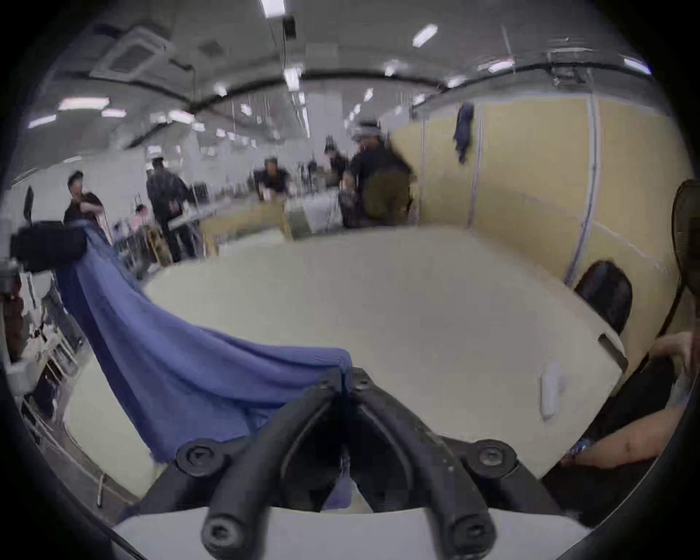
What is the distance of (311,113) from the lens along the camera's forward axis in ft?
16.376

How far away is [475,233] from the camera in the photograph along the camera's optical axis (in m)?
1.057

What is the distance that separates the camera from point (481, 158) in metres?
1.213

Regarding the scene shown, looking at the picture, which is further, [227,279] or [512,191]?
[512,191]

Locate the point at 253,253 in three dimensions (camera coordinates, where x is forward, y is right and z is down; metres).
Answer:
(1.029, -0.521, -0.146)

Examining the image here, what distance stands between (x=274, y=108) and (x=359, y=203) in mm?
7287

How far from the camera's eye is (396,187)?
57.36 inches

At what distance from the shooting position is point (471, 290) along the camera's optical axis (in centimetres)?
59.3

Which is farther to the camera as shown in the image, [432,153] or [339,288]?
[432,153]

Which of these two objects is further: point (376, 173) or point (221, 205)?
point (221, 205)

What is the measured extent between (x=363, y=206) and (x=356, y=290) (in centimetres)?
106.0

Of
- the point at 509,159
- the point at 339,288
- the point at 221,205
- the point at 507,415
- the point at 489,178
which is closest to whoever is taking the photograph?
the point at 507,415

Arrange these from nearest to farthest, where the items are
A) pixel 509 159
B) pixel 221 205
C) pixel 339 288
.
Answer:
pixel 339 288 < pixel 509 159 < pixel 221 205

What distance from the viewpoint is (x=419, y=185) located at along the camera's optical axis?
2269 mm

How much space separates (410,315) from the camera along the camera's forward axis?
531mm

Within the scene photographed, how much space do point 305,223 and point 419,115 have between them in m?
8.321

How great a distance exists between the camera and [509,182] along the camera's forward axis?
102.9 cm

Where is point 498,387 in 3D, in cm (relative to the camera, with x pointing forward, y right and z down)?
(31.2, 30.2, 21.7)

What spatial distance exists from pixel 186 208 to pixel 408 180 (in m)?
1.949

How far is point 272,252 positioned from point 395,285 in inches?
26.24

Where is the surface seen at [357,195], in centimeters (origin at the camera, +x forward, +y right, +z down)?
(152.2, 5.4, -66.5)

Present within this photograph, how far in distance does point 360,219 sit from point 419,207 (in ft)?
3.759

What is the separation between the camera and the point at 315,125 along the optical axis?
523.1cm
